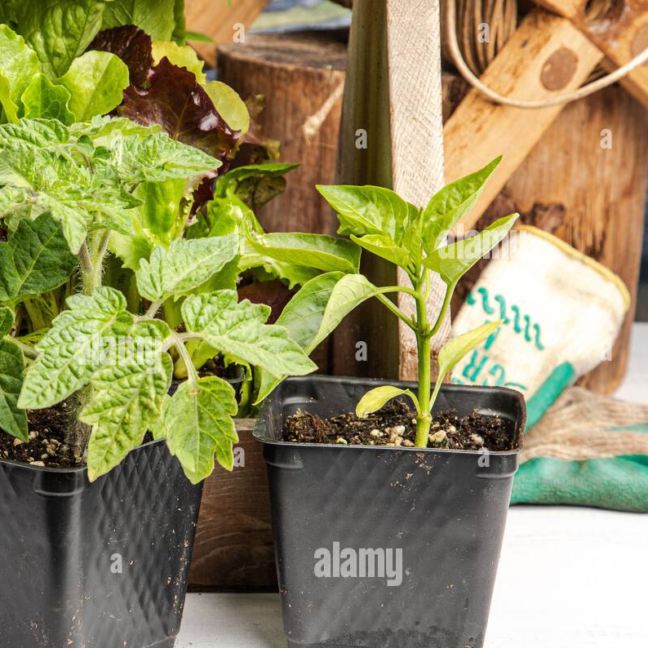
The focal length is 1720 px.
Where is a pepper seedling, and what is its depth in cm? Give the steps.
Pixel: (417, 261)
Endpoints: (357, 414), (495, 159)
Size in the image = sqrt((495 - 357)^2 + (414 - 159)^2) = 290 px
Actual size: about 10.6 cm
Distance = focal length * actual size / size in the image = 1720 * 10.6 / 290 = 62.9 cm
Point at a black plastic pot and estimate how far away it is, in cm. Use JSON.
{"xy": [46, 563], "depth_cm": 60.8}
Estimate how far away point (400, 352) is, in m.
0.711
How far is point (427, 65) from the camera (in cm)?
71.9
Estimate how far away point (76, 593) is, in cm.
61.2
